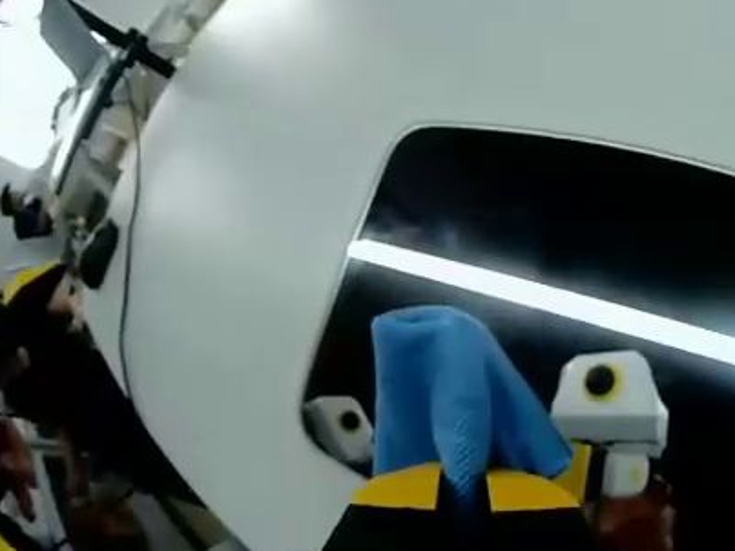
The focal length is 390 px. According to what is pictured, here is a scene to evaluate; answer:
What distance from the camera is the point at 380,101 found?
208 millimetres

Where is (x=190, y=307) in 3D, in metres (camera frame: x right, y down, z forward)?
(-0.131, 0.022, 0.263)

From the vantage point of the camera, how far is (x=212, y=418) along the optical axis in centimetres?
22.1

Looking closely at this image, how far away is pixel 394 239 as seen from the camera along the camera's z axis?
0.17m

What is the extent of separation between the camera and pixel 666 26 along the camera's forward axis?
0.12m

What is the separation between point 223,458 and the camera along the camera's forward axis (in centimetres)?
20.9

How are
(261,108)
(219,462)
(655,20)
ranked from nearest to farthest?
(655,20) → (219,462) → (261,108)

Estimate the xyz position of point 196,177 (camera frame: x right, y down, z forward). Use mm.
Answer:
(-157, -87, 315)

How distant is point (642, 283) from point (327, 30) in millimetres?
297

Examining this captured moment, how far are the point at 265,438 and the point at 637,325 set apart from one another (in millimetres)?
184

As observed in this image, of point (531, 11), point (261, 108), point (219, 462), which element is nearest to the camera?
point (531, 11)

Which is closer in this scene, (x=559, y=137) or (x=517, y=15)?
(x=559, y=137)

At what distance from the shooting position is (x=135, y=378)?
0.30 metres

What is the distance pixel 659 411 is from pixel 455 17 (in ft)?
0.78

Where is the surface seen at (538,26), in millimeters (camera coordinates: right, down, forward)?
(86, -139, 164)

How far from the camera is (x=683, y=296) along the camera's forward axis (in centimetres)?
9.7

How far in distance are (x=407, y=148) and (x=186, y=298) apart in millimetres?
195

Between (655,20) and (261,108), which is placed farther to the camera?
(261,108)

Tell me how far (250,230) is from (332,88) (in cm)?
10.7

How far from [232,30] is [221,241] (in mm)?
360

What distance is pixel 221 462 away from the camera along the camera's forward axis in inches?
8.23

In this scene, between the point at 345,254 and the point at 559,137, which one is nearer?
the point at 559,137

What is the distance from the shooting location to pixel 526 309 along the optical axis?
128 mm
